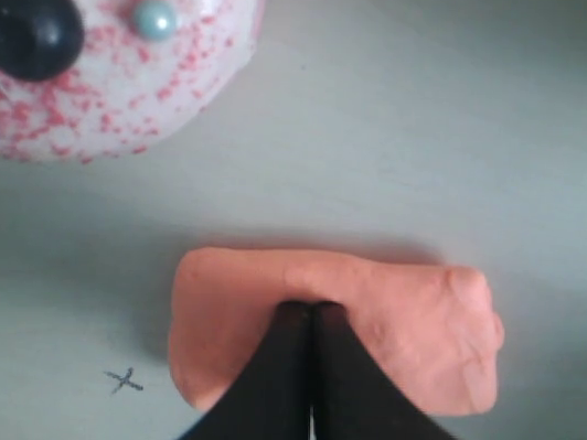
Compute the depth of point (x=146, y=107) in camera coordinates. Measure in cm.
8.5 cm
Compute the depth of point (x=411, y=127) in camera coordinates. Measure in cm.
11.8 cm
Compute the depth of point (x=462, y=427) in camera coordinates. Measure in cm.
14.2 cm
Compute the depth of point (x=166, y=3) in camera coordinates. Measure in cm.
7.5 cm
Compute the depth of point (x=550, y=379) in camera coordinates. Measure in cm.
13.5 cm
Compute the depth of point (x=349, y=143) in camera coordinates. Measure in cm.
12.0 cm
